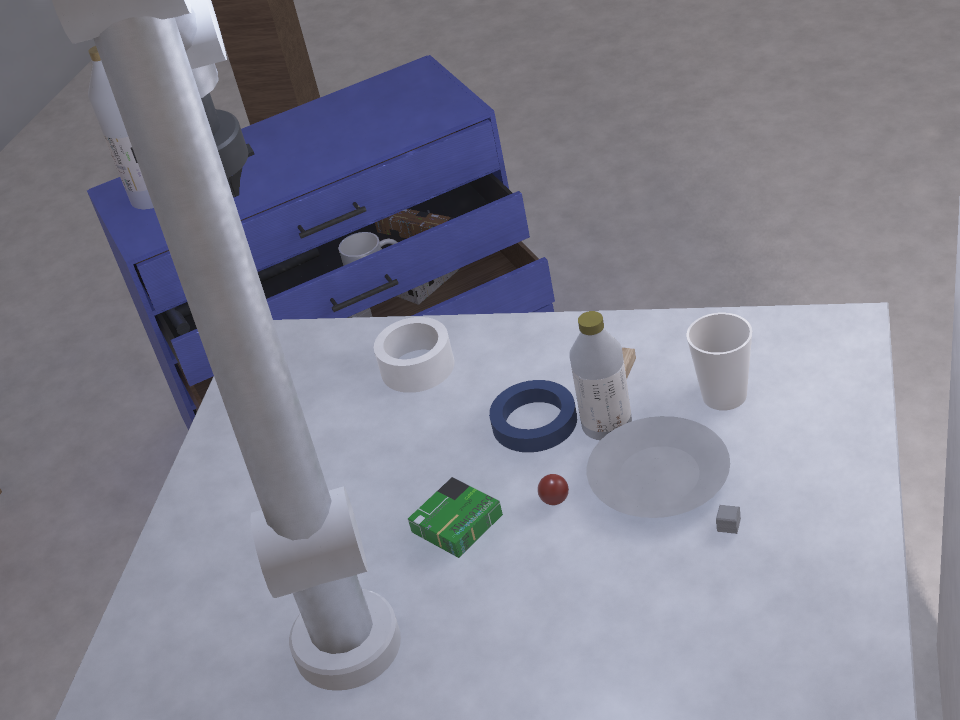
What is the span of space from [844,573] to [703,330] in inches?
14.46

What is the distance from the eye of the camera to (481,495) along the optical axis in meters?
1.693

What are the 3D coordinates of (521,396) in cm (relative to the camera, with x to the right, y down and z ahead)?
(5.4, 4.7, 183.2)

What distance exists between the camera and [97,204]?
2686 millimetres

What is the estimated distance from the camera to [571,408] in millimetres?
1785

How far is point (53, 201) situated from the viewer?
3.940 m

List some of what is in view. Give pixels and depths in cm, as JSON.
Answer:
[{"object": "ball", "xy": [553, 489], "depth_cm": 167.1}, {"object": "plate", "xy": [658, 467], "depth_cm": 170.8}]

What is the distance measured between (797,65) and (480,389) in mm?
2261

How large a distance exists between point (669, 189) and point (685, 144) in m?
0.202

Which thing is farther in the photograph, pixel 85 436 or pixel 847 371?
pixel 85 436

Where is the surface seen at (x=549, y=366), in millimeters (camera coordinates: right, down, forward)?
(93, 9, 1892)

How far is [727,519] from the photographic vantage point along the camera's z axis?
1.600m

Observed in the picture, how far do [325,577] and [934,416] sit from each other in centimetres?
164.5

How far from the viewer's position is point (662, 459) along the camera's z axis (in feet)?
5.632

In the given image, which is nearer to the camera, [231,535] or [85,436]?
[231,535]

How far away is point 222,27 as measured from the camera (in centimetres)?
331.9

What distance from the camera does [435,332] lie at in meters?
1.924

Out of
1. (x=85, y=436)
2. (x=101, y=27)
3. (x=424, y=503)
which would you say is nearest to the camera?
(x=101, y=27)
